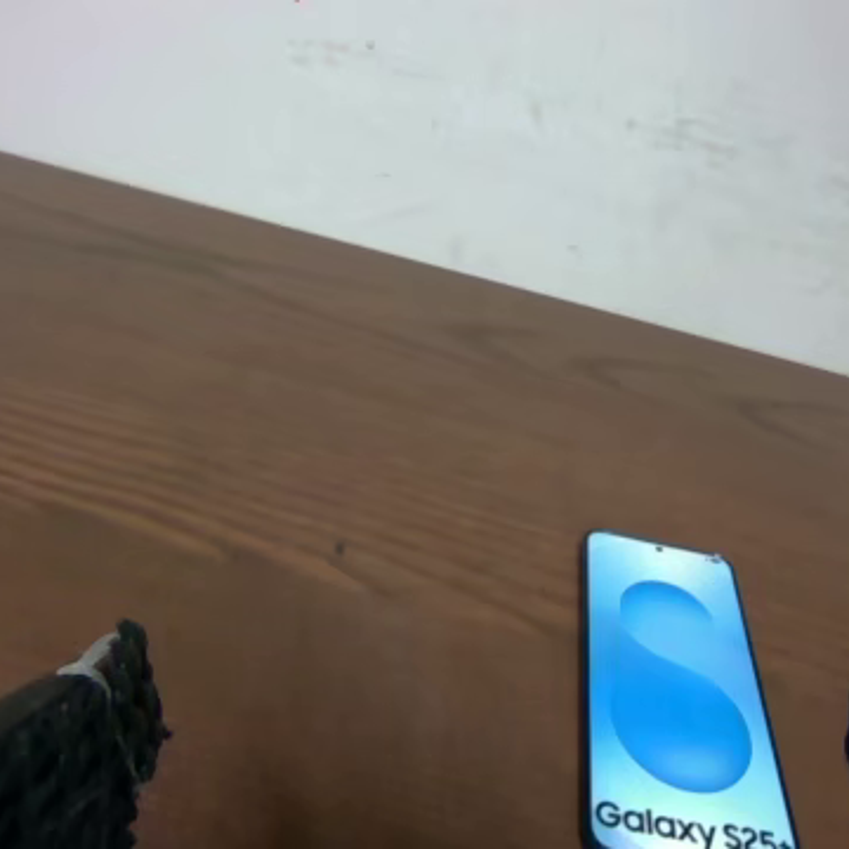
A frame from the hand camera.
> Lining up with the phone @ (682, 786) — what's the left/right and up/down move for the gripper?
(A) right 6 centimetres, down 16 centimetres
(B) right 6 centimetres, up 16 centimetres
(C) left 6 centimetres, down 16 centimetres
(D) left 6 centimetres, up 16 centimetres
A
> How far should the end effector advance along its axis to be level with the phone @ (682, 786)?
(A) 24 centimetres
(B) 11 centimetres
B
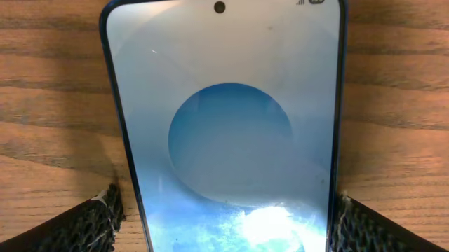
> Lining up with the phone @ (225, 66) — what's the left/right and up/down move for the gripper?
(A) right 0 centimetres, down 6 centimetres
(B) right 0 centimetres, up 6 centimetres
B
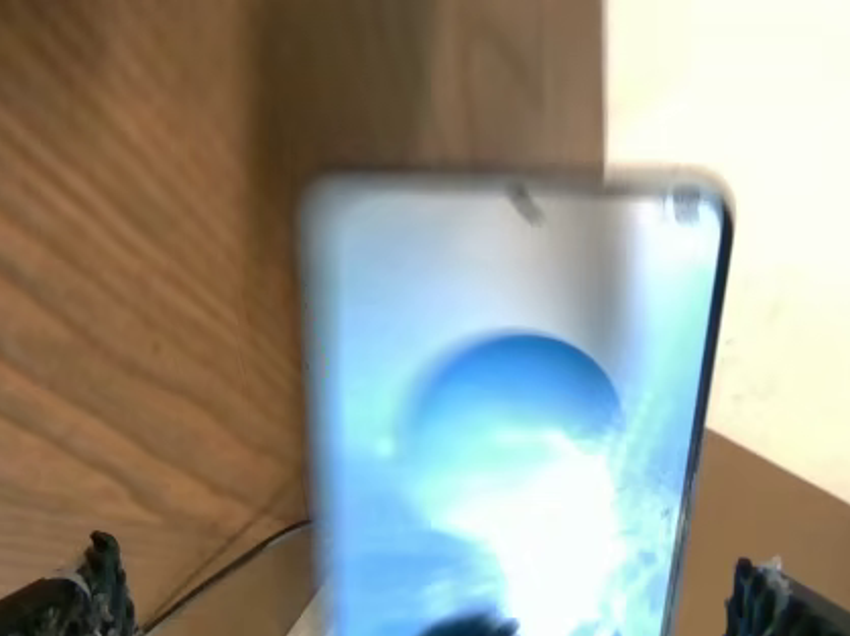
> Lining up with the phone @ (515, 295) — what's the left/right and up/down move for the gripper?
(A) right 2 centimetres, down 3 centimetres
(B) right 2 centimetres, up 3 centimetres
B
